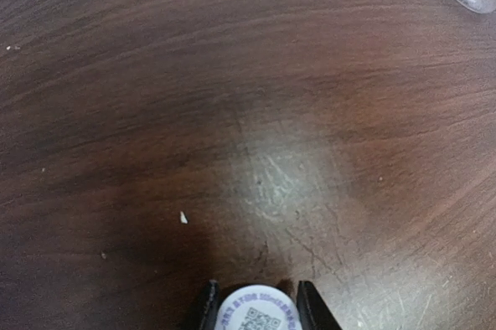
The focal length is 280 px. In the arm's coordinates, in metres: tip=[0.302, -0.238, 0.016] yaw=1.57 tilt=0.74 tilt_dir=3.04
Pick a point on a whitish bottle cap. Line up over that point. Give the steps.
Whitish bottle cap: at (258, 323)
Going straight down, the gripper lands at: (258, 294)
Error right in the picture: about -0.001 m
Error up in the picture: about -0.009 m
Picture right, in the arm's axes = (cos(yaw), sin(yaw)) = (cos(1.57), sin(1.57)) = (0.001, 1.000)
Picture up, in the arm's axes = (-sin(yaw), cos(yaw)) = (-1.000, 0.001)
Move = error right * picture right + error up * picture up = -0.001 * (0.001, 1.000) + (-0.009) * (-1.000, 0.001) = (0.009, -0.001) m
New position = tip + move = (0.302, -0.238) + (0.009, -0.001) = (0.311, -0.239) m
Distance to move = sqrt(0.009^2 + (-0.001)^2) = 0.009 m
Lined up to begin with (within 0.02 m)? 0.009 < 0.02, so yes
